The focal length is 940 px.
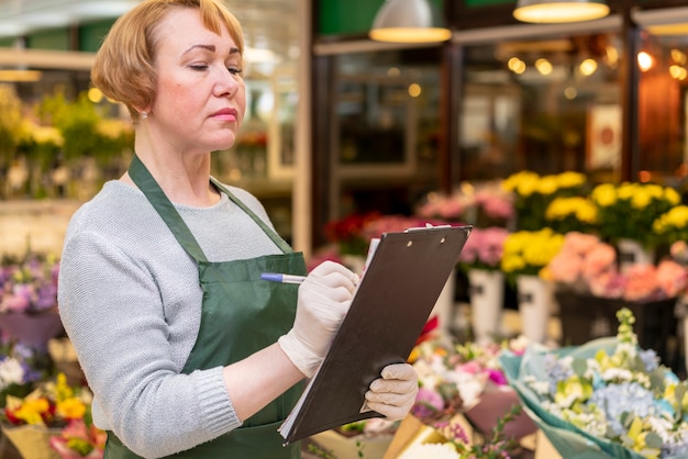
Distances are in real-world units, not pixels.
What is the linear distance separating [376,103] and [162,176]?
177 inches

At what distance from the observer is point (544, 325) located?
14.5 feet

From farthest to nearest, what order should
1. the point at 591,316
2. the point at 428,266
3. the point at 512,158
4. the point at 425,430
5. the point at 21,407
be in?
the point at 512,158
the point at 591,316
the point at 21,407
the point at 425,430
the point at 428,266

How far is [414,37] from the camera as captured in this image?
4617 millimetres

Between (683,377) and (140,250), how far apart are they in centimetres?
269

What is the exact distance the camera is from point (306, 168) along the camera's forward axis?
21.1 ft

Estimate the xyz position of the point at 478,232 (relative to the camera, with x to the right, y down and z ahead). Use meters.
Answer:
(0.67, 0.01, 4.66)

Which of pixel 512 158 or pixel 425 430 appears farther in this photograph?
pixel 512 158

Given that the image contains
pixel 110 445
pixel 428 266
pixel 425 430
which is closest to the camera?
pixel 428 266

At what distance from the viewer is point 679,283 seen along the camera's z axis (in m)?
3.69

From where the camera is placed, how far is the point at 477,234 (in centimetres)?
463

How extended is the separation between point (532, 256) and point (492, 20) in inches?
59.4

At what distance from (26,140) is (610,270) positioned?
11.9ft

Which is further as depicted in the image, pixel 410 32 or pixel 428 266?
pixel 410 32

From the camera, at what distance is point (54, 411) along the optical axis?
2.83m

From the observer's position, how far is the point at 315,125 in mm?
6398

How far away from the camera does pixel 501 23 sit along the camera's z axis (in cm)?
508

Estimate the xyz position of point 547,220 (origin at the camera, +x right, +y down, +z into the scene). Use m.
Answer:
(1.01, -0.05, 4.62)

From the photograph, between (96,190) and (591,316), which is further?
(96,190)

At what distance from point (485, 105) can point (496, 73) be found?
8.2 inches

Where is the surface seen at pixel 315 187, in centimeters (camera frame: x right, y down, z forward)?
(-19, -29, 642)

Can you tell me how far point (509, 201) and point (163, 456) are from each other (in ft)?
11.6

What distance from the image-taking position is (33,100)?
6.28 meters
